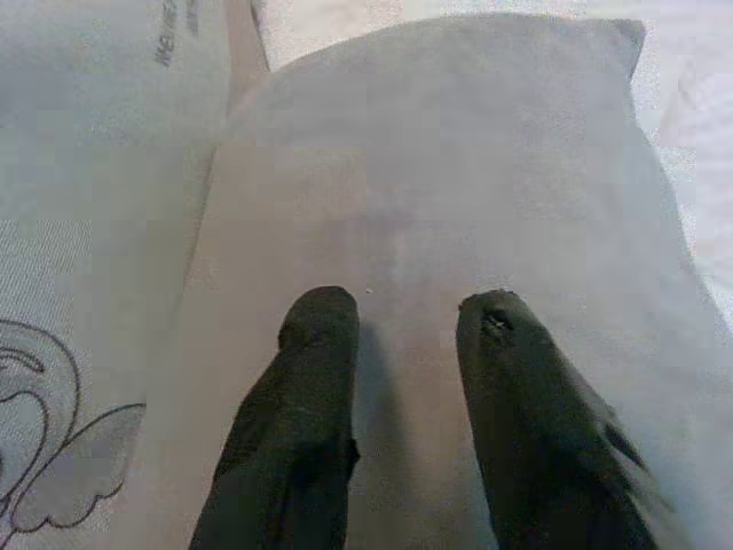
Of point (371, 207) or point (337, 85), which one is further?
point (337, 85)

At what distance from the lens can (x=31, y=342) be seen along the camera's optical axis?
0.17m

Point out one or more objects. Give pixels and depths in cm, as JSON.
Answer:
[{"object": "grey fabric", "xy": [458, 148], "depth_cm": 16.2}]

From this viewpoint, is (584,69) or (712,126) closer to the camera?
(584,69)

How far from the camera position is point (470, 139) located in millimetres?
165

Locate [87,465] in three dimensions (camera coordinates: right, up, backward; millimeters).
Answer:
(-103, -69, -169)

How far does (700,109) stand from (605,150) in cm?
19.9

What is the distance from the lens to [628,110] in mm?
193

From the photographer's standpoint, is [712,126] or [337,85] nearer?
[337,85]

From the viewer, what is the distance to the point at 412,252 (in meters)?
0.14

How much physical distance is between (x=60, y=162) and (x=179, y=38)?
0.16 meters

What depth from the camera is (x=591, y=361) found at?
0.413 feet

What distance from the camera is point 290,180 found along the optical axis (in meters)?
0.17

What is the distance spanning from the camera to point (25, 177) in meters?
0.19

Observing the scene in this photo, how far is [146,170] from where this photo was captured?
240mm

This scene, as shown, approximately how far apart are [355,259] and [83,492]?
0.428 feet

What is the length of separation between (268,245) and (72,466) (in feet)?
0.35

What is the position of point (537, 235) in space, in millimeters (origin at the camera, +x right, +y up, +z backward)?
(51, 12, -142)
